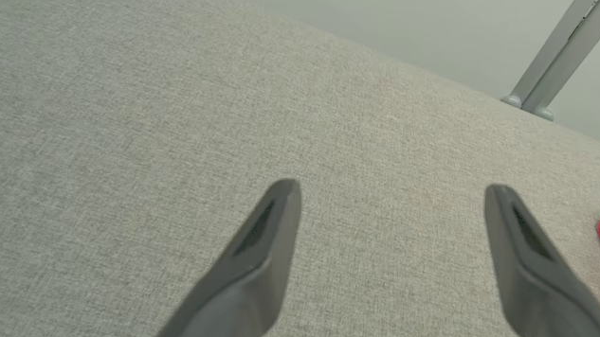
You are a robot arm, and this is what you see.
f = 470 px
Q1. What's the depth to the spot at (317,210)?
A1. ~25 centimetres.

Q2. What's the range from the camera to the spot at (113,232)?
A2. ~21 centimetres.

Q3. The spot at (556,141) is how far from the camera?
A3. ~39 centimetres.

